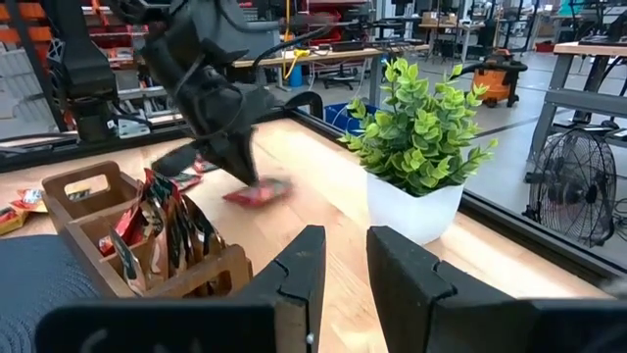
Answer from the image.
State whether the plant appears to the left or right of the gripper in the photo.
right

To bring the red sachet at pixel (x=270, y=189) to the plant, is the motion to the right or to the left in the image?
right

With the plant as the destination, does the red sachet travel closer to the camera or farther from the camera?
closer

